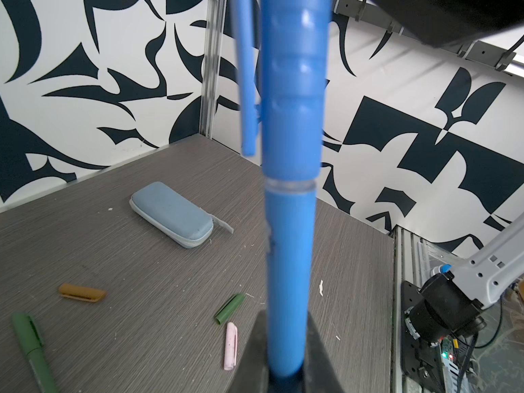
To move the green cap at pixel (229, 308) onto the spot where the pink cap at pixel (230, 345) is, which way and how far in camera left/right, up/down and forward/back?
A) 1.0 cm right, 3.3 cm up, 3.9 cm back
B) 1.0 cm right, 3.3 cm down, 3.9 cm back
B
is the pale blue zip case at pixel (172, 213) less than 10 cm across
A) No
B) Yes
B
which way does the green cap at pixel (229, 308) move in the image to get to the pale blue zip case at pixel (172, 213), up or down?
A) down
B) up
B
